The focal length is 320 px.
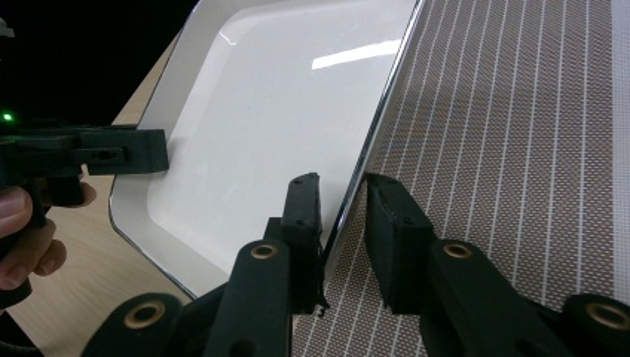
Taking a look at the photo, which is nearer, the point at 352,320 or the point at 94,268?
the point at 352,320

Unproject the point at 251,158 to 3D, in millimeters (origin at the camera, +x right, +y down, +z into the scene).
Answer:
(-31, -10, 161)

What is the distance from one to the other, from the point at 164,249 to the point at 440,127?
19.5 centimetres

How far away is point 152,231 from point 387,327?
0.462ft

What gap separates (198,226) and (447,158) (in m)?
0.163

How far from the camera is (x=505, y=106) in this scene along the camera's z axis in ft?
0.706

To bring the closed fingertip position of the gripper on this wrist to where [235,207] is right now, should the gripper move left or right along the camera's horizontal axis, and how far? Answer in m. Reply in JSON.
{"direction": "left", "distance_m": 0.047}

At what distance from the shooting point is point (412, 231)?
72 millimetres

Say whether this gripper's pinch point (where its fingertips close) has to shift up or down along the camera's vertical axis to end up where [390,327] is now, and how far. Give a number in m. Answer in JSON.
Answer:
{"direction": "down", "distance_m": 0.075}

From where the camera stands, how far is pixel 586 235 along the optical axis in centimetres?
15.9

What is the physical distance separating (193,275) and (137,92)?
540 millimetres

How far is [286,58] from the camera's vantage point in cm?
16.9

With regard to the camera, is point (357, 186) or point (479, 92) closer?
point (357, 186)

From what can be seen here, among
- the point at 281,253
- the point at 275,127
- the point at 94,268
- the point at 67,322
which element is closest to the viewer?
the point at 281,253

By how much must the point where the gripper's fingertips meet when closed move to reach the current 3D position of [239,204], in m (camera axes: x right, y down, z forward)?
(-0.045, 0.004, 0.043)

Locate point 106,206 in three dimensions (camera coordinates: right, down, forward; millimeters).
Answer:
(-267, 34, 413)

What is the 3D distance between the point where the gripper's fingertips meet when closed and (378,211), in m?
0.029

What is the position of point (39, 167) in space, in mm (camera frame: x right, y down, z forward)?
(-134, -6, 156)

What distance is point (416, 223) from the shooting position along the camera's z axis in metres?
0.072

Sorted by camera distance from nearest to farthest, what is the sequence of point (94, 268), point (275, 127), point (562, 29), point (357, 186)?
1. point (357, 186)
2. point (275, 127)
3. point (562, 29)
4. point (94, 268)

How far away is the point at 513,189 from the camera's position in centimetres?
18.6

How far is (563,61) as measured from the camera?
21.1cm

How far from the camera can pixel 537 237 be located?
168mm

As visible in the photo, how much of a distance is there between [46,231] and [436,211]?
245 millimetres

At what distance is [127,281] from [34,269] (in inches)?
4.84

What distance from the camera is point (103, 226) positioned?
1.275ft

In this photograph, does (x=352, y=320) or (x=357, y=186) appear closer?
(x=357, y=186)
